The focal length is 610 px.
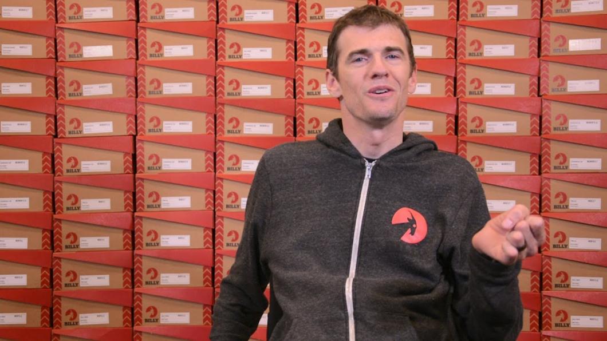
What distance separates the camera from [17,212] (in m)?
2.18

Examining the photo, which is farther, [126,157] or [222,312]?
[126,157]

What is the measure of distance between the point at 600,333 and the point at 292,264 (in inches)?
57.4

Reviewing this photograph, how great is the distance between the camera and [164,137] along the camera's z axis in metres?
2.16

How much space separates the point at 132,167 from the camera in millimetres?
2197

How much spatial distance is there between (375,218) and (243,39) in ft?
4.23

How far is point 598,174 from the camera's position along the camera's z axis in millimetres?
2047

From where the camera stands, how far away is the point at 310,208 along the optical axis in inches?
42.8

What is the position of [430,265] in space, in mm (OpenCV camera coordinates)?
(214, 160, 1023)

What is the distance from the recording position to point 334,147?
3.74ft

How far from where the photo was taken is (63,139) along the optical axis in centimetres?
219

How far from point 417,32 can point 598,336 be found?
1193mm

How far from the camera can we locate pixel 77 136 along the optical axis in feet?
7.22

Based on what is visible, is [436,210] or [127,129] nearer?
[436,210]

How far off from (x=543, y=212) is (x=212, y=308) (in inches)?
46.7

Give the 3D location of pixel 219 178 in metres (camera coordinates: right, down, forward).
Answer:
(-0.29, 0.03, 2.14)

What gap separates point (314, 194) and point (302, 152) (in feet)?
0.33

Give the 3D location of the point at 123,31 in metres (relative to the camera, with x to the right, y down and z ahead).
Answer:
(-0.64, -0.50, 2.18)

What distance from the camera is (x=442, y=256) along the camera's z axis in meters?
1.04

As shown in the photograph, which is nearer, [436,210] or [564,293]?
[436,210]

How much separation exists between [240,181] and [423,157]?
3.59 ft
